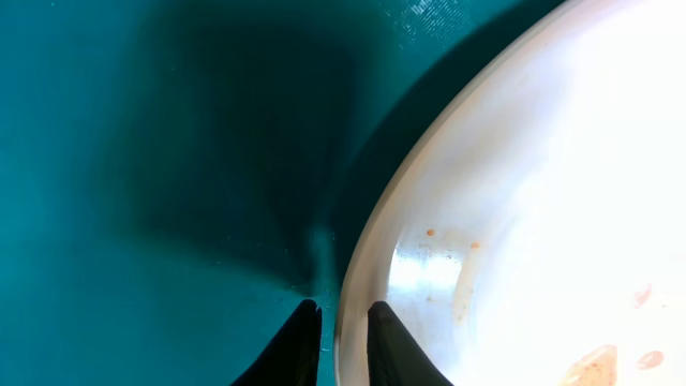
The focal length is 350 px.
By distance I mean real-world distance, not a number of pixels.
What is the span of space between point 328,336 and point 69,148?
0.085m

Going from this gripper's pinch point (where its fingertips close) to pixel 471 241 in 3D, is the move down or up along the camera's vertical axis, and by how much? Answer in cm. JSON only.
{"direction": "up", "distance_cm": 2.1}

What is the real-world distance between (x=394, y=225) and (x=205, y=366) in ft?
0.251

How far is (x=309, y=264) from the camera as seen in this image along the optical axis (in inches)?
3.84

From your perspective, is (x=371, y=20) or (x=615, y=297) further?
(x=615, y=297)

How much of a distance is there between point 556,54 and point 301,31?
5.7 cm

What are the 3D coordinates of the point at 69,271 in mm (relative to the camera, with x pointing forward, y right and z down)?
(96, -77, 21)

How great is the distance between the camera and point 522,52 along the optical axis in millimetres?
77

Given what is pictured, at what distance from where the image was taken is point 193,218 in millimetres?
91

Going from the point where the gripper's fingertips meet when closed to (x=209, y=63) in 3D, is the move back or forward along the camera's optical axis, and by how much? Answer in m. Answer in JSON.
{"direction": "back", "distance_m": 0.019}

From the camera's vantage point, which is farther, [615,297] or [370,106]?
[615,297]

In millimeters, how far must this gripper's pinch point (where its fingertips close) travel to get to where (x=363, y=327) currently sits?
10

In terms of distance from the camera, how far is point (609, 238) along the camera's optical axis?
0.098 metres

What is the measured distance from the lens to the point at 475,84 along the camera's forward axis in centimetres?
8.0

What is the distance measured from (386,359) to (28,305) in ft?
0.339

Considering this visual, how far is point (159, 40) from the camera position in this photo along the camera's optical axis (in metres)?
0.074

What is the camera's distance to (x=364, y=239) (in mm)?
93

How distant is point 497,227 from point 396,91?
46 millimetres

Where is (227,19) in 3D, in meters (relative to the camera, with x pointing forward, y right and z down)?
(0.074, -0.025, -0.037)

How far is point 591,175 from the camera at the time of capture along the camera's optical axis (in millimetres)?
90

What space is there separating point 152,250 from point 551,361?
12.9 centimetres

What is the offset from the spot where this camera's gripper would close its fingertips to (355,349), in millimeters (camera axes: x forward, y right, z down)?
(8, 4, 12)

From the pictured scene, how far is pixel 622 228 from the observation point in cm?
9.8

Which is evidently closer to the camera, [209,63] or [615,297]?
[209,63]

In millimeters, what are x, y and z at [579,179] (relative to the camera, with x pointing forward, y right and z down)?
(91, 62, -4)
